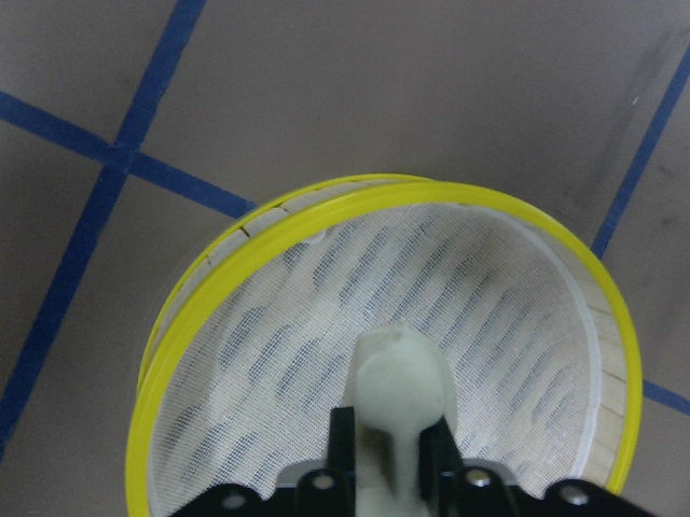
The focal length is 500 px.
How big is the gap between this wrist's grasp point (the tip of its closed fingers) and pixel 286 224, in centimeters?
7.9

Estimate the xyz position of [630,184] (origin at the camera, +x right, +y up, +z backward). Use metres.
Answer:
(0.159, 0.042, -0.283)

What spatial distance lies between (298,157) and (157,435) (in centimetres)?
13.2

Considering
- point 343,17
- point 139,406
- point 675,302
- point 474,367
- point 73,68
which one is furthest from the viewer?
point 675,302

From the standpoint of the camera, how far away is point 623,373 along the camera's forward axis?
0.757ft

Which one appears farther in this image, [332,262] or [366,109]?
[366,109]

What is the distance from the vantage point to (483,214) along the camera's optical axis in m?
0.22

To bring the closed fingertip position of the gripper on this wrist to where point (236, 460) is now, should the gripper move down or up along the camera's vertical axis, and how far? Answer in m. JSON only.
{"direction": "down", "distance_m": 0.029}

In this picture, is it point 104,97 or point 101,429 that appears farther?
point 101,429

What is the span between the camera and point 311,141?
0.23m

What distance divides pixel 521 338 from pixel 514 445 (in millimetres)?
58

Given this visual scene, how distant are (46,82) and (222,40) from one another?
2.81 inches

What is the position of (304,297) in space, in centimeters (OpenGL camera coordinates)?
(-1.9, -1.7, -21.3)

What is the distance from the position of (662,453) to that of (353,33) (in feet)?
1.07

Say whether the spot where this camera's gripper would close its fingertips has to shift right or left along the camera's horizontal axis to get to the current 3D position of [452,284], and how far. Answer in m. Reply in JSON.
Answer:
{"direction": "right", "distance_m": 0.036}

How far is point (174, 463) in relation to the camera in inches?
8.01

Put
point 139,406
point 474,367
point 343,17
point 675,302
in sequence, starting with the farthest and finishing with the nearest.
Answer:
point 675,302
point 474,367
point 343,17
point 139,406

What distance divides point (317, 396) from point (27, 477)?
134mm

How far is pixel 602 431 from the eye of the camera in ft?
0.80

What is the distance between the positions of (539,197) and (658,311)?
0.12 meters

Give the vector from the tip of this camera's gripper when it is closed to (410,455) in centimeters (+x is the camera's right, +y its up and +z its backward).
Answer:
(0.6, 0.2, 1.7)

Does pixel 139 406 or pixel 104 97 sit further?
pixel 104 97

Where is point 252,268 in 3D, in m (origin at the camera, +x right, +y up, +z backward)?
(-0.033, -0.004, -0.171)

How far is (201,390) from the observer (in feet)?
0.67

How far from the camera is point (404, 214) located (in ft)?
0.71

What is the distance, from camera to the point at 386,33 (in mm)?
230

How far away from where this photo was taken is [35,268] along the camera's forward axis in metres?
0.21
